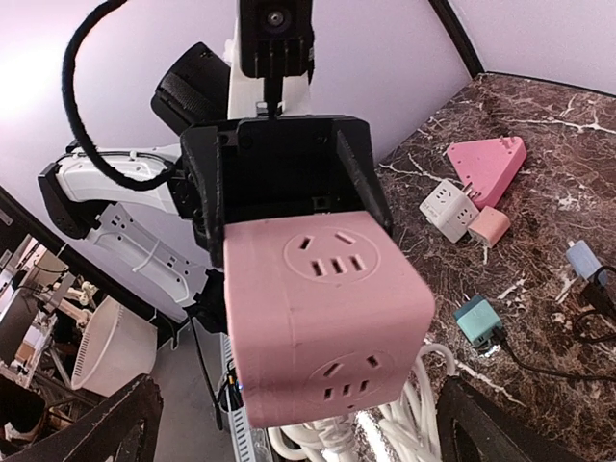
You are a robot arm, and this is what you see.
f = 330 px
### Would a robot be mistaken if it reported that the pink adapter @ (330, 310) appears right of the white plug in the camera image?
yes

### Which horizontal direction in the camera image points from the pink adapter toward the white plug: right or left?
right

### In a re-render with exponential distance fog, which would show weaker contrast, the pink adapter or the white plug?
the white plug

